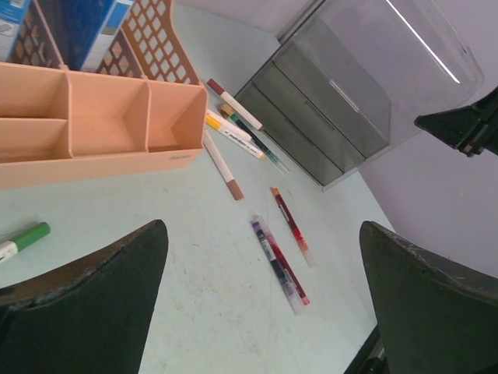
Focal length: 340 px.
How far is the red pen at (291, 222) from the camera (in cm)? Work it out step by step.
Real size ≈ 14.1 cm
Endpoints: (273, 187), (313, 266)
Apparent size = √((313 - 273)² + (266 - 187)²) = 89 px
Depth = focal length · real size / apparent size = 340 · 14.1 / 89 = 53.9 cm
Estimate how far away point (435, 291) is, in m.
0.083
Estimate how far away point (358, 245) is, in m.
0.657
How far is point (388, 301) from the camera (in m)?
0.115
